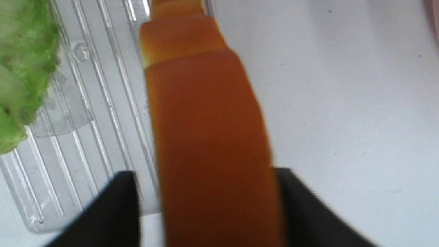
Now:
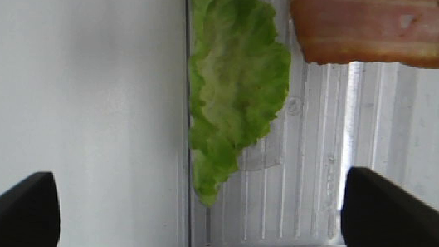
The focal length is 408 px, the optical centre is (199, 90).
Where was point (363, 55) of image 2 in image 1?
out of view
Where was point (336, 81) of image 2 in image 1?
[126, 9]
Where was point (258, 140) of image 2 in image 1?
[53, 98]
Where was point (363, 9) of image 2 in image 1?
out of view
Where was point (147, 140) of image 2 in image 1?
out of view
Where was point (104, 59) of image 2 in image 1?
out of view
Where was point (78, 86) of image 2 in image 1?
out of view
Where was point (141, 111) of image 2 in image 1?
out of view
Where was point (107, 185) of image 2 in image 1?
out of view
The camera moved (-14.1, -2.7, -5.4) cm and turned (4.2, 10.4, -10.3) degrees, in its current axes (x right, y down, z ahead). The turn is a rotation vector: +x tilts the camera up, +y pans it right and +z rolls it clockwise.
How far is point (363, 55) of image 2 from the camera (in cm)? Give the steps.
In image 1: out of view, so can't triangulate
Depth ~ 22.2 cm
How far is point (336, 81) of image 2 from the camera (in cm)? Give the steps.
In image 1: (126, 9)
Lens distortion: small
Without the rotation = (126, 9) rotated by (-4.2, -10.4, 10.3) degrees = (62, 18)
Disparity in x = 62 - 336 = -274 px
Pixels from centre = 62 - 199 = -137 px
Depth = (focal length * move right - pixels from centre * move ahead) / disparity = (408 * (-14.1) - (-137) * (-5.4)) / (-274) = (-5752.8 - 739.8) / (-274) = -6492.6 / (-274) = 23.7 cm
